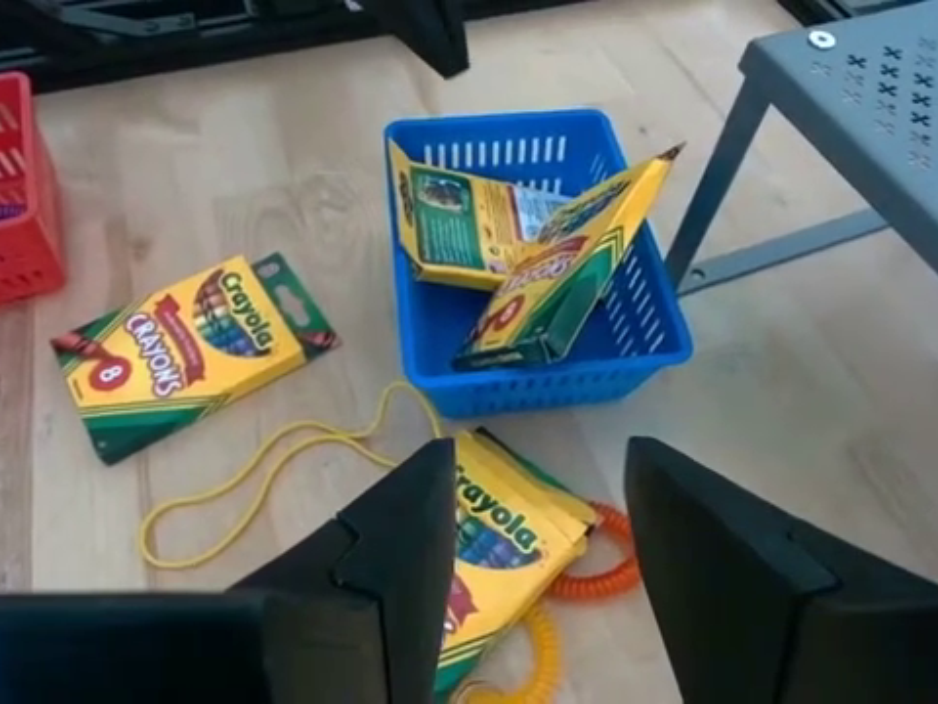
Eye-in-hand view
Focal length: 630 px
**Considering only horizontal position, should the yellow cardboard crayon pack near column 176, row 352 be moved right or left to be centred in the frame?
(A) left
(B) right**
B

**Taking the yellow cardboard crayon pack near column 176, row 352 as the fixed target, in which direction, right or left, must the blue basket near column 542, row 149 travel within the frame?
(A) right
(B) left**
B

**In image coordinates, must the blue basket near column 542, row 149 move up or down to reach the yellow cardboard crayon pack near column 176, row 352?
(A) down
(B) up**
A

